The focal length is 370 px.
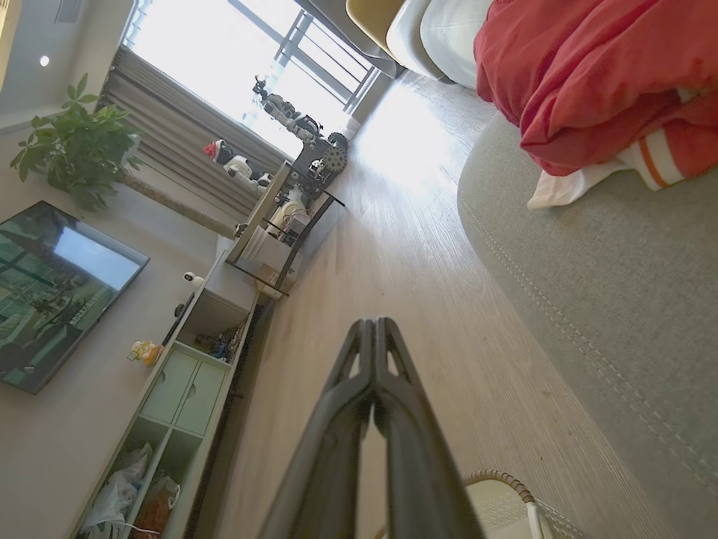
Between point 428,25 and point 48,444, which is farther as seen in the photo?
point 48,444

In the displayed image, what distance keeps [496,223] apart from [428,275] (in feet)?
2.506

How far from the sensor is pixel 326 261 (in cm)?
212.9

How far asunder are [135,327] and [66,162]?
146.9 cm

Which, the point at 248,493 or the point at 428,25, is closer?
the point at 428,25

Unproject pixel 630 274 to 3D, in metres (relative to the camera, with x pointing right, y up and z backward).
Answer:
(0.140, -0.003, -0.186)

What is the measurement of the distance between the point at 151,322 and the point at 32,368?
0.652 m

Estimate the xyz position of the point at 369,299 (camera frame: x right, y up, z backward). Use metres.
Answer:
(0.037, -0.110, -1.351)

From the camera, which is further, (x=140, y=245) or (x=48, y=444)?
(x=140, y=245)

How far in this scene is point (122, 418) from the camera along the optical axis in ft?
6.071

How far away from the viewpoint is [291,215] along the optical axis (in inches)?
118.14

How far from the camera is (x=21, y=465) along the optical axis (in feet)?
4.930

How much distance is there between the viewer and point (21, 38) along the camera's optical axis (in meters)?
2.757

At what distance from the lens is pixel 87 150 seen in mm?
2806

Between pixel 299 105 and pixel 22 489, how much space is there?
3.194 metres

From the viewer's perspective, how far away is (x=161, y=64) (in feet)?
11.395

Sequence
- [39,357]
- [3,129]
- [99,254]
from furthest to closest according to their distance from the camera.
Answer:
[3,129], [99,254], [39,357]

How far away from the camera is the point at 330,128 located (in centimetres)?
354.2

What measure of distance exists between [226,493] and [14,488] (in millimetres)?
806

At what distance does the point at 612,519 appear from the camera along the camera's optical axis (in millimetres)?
420

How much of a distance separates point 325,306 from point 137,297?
1.434 m

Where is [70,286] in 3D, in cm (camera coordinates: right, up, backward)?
(-164.4, -9.6, -214.3)

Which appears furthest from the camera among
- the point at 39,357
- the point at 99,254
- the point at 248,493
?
the point at 99,254
